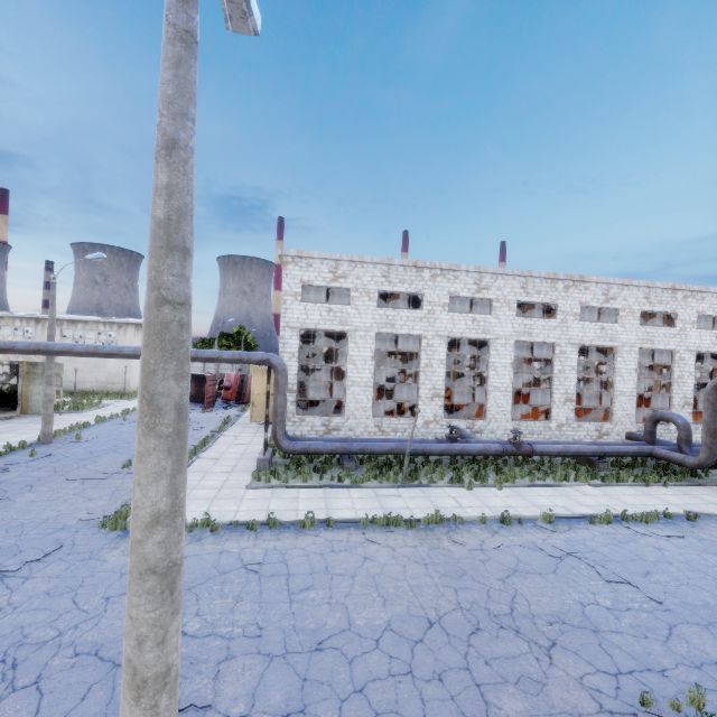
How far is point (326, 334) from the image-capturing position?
1510 inches

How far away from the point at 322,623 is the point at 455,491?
9.08 meters

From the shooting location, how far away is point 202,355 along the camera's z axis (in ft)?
52.0

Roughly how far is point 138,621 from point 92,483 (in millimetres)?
14402

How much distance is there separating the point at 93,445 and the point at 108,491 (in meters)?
7.74

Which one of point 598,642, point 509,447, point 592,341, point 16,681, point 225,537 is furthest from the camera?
point 592,341

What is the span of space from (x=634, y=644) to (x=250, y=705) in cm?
724

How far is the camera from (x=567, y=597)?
8.37m

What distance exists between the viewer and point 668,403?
24.8 metres

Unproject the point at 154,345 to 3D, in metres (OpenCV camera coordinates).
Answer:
(-1.58, -0.10, 2.77)

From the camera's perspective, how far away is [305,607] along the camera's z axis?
7.62 meters

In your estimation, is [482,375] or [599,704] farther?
[482,375]

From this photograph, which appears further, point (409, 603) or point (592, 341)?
point (592, 341)

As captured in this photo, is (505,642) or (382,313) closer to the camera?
(505,642)

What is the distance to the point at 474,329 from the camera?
73.5 ft

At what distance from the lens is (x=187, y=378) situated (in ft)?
9.66

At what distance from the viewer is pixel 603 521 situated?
1246cm

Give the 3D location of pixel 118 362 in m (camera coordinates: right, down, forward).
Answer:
(-26.12, 0.43, 38.97)

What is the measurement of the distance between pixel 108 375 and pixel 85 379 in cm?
222

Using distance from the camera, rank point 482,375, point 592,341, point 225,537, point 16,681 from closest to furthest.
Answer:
point 16,681
point 225,537
point 592,341
point 482,375

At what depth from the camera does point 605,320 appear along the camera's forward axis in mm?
40969

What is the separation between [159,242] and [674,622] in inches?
462

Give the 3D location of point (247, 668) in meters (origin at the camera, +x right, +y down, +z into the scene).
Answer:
(-1.90, 5.27, 6.10)
